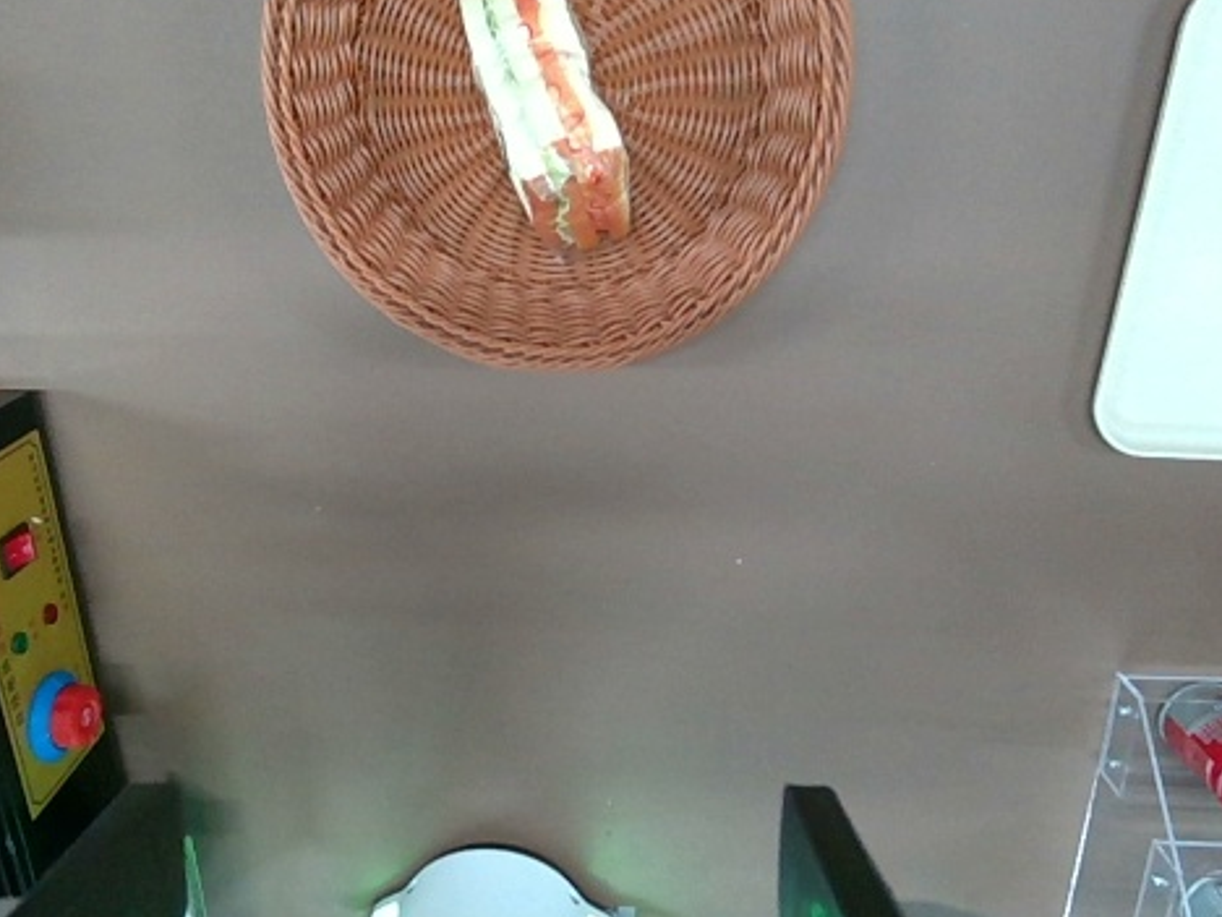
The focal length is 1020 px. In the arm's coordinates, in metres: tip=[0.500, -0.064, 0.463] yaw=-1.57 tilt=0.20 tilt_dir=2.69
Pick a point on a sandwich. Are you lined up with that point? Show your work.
Sandwich: pixel (567, 163)
Spot straight below the gripper: (607, 305)
Gap right in the picture: about -0.013 m
Gap up in the picture: about 0.082 m
Picture right, in the arm's axes = (cos(yaw), sin(yaw)) = (cos(-1.57), sin(-1.57)) = (0.001, -1.000)
Picture up, in the arm's axes = (-sin(yaw), cos(yaw)) = (1.000, 0.001)
Move = gap right * picture right + gap up * picture up = -0.013 * (0.001, -1.000) + 0.082 * (1.000, 0.001) = (0.082, 0.013) m
Target = tip + move = (0.500, -0.064) + (0.082, 0.013) = (0.582, -0.051) m
Length of the move = sqrt(0.082^2 + 0.013^2) = 0.083 m
Lined up (within 0.02 m)? 0.083 >= 0.02, so no
